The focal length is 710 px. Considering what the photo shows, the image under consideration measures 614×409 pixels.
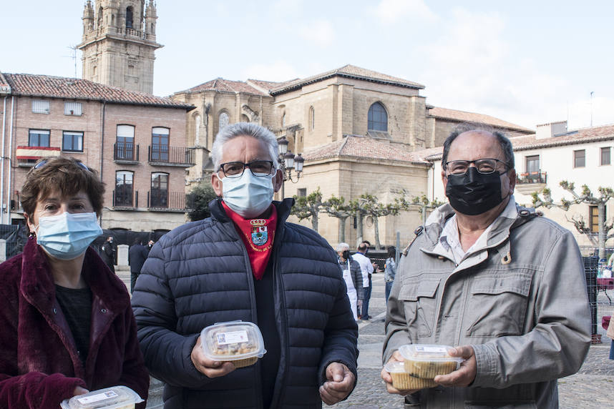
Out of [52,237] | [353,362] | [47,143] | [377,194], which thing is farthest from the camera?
[377,194]

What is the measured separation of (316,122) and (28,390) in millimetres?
54675

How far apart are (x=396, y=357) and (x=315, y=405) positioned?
50 cm

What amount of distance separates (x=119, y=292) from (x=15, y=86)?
4197 cm

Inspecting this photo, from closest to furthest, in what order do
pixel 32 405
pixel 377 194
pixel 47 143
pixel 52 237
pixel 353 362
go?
pixel 32 405 < pixel 52 237 < pixel 353 362 < pixel 47 143 < pixel 377 194

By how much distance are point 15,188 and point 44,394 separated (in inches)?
1601

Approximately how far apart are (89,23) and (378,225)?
41.5 meters

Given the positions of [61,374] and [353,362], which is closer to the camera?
[61,374]

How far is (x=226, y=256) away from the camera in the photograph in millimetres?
2543

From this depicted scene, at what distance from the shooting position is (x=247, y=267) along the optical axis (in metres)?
2.54

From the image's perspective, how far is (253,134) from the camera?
2.74m

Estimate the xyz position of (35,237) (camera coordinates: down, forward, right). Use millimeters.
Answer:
(107, 2301, -900)

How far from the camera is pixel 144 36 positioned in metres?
70.3

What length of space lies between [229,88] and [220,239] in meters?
56.7

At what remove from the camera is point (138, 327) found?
2.50m

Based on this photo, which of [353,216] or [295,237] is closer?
[295,237]

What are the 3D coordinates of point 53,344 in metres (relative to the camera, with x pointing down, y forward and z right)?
(0.43, 2.12, -0.78)

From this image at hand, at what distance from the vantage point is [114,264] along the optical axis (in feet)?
83.7

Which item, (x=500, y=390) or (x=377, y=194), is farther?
(x=377, y=194)

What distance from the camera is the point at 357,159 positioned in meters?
49.9

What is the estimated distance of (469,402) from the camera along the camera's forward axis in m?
2.26

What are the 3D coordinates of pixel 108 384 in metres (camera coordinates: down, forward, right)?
(0.58, 2.22, -0.64)

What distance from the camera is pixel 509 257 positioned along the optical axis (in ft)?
7.73
